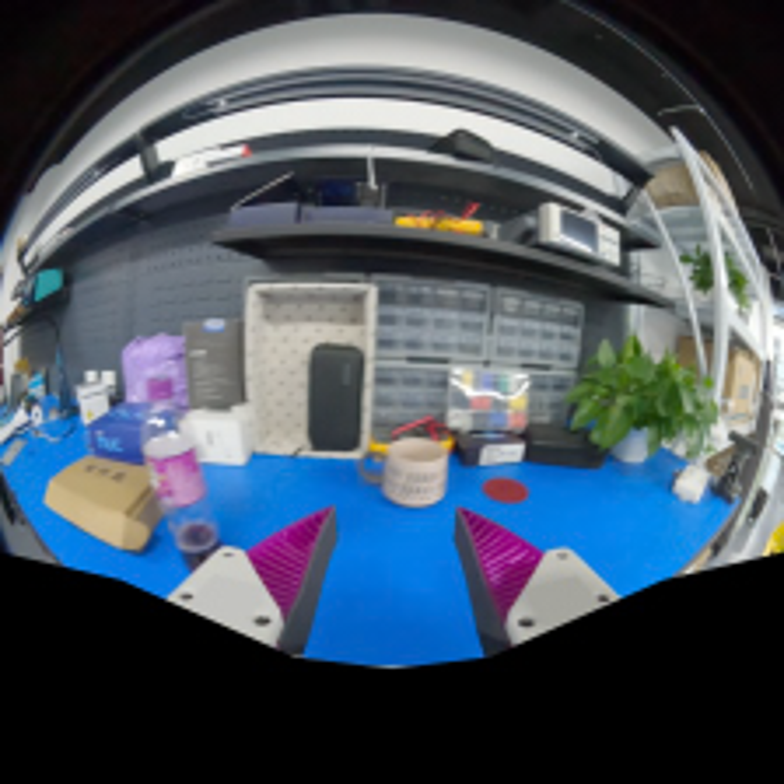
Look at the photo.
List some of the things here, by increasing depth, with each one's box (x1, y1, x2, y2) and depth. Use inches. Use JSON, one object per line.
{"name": "plastic bottle", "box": [140, 378, 220, 570], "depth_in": 8.7}
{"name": "beige mug", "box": [382, 438, 448, 508], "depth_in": 17.3}
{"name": "red round coaster", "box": [483, 480, 528, 504], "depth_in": 20.1}
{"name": "white box", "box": [182, 402, 252, 466], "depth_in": 20.8}
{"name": "purple bag", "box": [122, 332, 189, 410], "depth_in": 21.0}
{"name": "black case", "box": [308, 343, 364, 452], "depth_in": 22.7}
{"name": "gray box", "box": [182, 318, 245, 410], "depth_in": 22.7}
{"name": "black case", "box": [525, 424, 606, 469], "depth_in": 23.4}
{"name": "white box", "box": [245, 284, 378, 458], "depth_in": 24.2}

